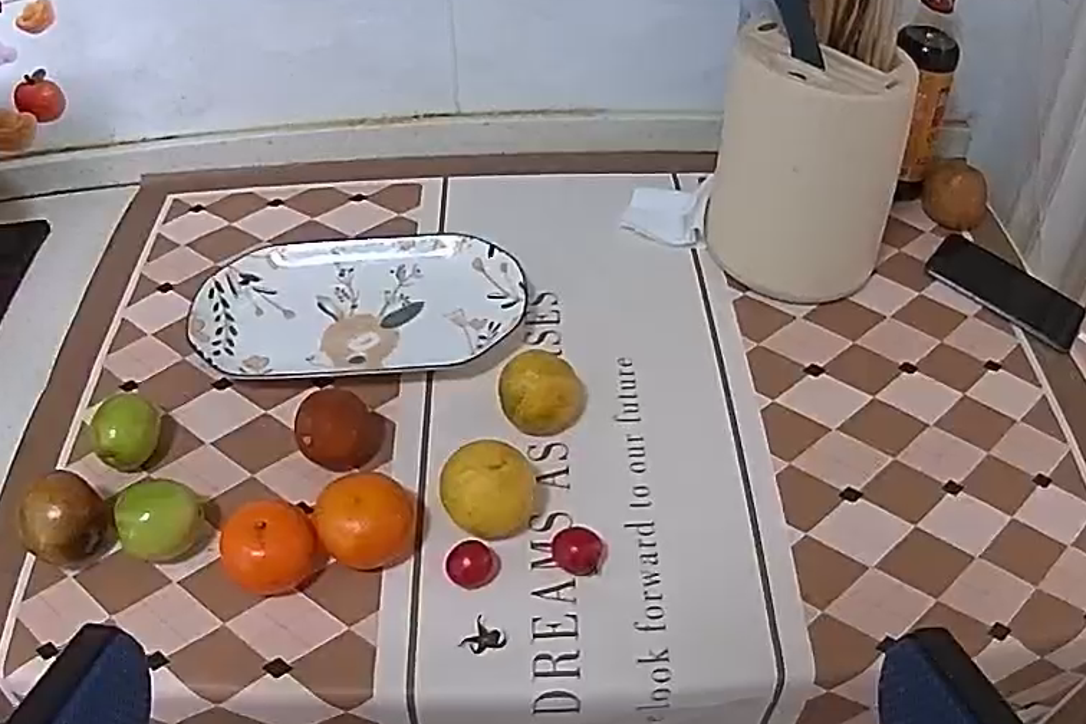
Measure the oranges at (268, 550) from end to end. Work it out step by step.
Actual size: about 6.2 cm
Edge pixels: (256, 500), (280, 595)
Size in pixels = sqrt((280 - 256)^2 + (595 - 500)^2) = 98 px
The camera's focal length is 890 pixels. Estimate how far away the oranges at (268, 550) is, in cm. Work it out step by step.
Depth = focal length * actual size / size in pixels = 890 * 6.2 / 98 = 56.3 cm
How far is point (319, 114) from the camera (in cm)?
85.9
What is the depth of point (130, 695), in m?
0.11
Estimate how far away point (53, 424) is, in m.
0.66
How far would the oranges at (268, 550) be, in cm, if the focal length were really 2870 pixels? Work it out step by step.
Depth = focal length * actual size / size in pixels = 2870 * 6.2 / 98 = 181.6 cm
